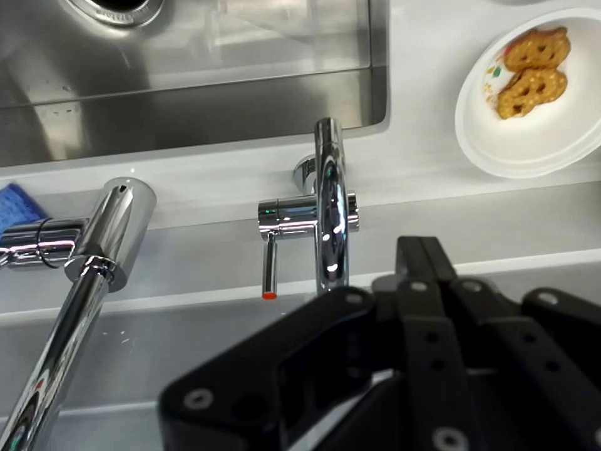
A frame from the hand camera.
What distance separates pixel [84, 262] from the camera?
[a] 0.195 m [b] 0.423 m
b

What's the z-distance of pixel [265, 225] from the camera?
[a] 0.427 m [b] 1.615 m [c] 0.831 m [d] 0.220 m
a

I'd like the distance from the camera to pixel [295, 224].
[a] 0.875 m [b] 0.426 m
b

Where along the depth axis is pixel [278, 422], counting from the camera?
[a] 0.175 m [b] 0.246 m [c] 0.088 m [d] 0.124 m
c

